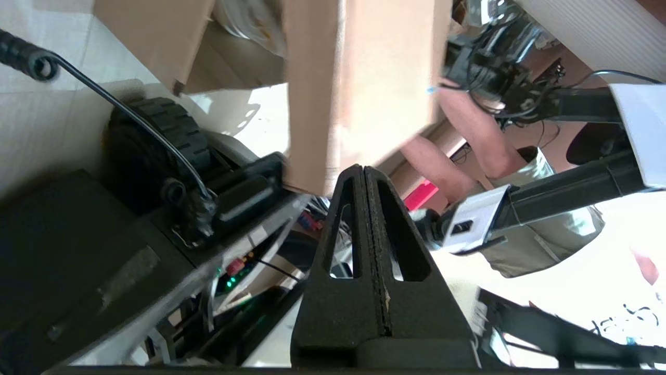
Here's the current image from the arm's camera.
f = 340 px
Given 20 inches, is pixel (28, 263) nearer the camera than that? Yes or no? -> yes
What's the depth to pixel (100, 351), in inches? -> The camera is separated from pixel (100, 351) by 12.7 inches.
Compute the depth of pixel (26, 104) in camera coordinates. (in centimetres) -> The z-distance from the camera to pixel (26, 104) is 34.0 centimetres.
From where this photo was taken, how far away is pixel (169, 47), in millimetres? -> Pixel (169, 47) sits 281 millimetres from the camera.
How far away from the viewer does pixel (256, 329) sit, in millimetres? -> The distance from the camera to pixel (256, 329) is 465 millimetres.
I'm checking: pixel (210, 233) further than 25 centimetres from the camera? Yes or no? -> yes
